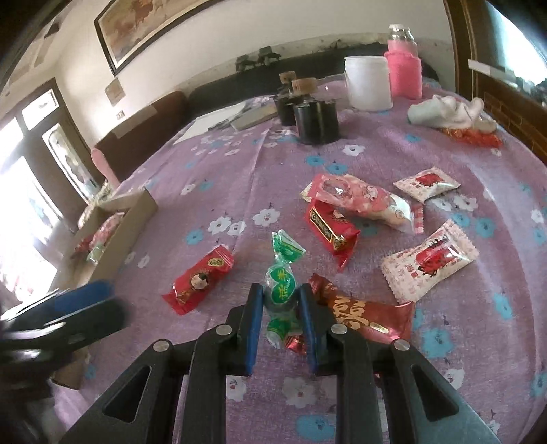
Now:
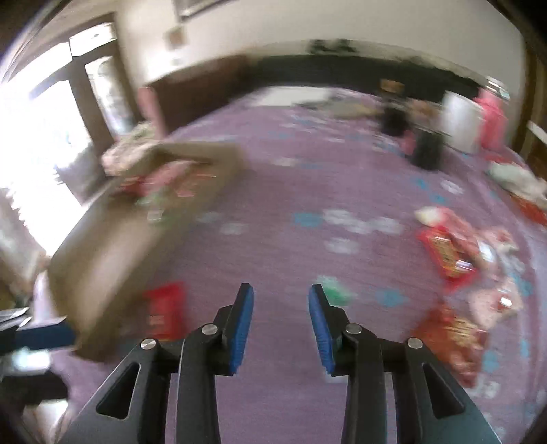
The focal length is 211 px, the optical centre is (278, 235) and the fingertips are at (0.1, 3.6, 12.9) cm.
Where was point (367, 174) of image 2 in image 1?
[256, 173]
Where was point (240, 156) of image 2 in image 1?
[155, 196]
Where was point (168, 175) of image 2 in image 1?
[103, 230]
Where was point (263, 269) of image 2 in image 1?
[160, 290]
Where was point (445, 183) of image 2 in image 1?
[348, 149]
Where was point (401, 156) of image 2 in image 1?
[297, 141]
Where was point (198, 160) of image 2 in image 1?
[125, 210]
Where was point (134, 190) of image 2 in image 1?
[86, 249]
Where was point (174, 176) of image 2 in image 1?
[108, 229]
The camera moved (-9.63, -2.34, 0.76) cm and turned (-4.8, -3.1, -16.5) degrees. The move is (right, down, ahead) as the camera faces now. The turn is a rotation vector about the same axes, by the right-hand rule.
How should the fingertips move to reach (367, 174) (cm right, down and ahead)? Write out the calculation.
Match in image 1: (256, 173)
Lens distortion: too large to triangulate
Depth by eye ≈ 23.2 cm
Right of the camera ≈ 10.7 cm
Down from the camera ≈ -7.3 cm
From the fingertips = (right, down, depth) - fingertips = (10.7, -7.3, 23.2) - (0.1, 3.6, 12.9) = (10.6, -10.9, 10.3) cm
Between the fingers? no
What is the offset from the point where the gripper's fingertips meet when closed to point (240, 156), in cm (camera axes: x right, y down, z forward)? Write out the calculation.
Match in image 1: (155, 196)
Lens distortion: too large to triangulate
Depth by eye ≈ 25.2 cm
Right of the camera ≈ -4.9 cm
Down from the camera ≈ -10.0 cm
From the fingertips = (right, down, depth) - fingertips = (-4.9, -10.0, 25.2) - (0.1, 3.6, 12.9) = (-5.0, -13.6, 12.3) cm
Between the fingers? no
